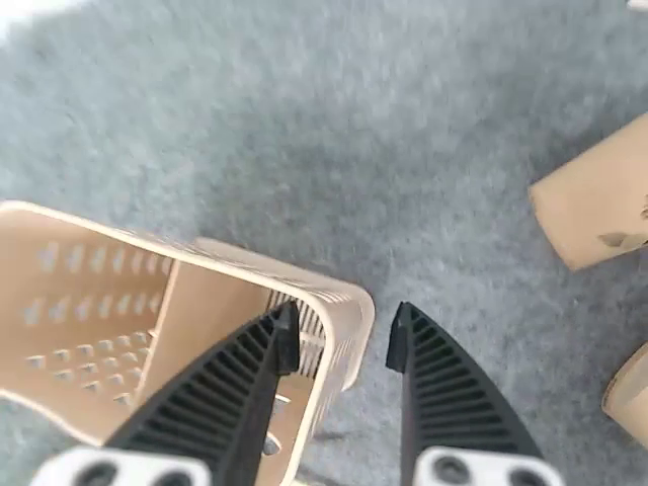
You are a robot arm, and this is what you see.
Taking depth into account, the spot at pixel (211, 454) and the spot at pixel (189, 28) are 35 centimetres apart.
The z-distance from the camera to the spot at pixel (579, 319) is 28 centimetres.
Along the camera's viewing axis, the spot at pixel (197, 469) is 7 centimetres out.
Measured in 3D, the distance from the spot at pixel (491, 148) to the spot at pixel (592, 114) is 6 centimetres.
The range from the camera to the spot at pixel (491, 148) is 30 centimetres.
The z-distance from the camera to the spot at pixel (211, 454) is 8 centimetres.
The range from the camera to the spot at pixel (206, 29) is 35 centimetres.
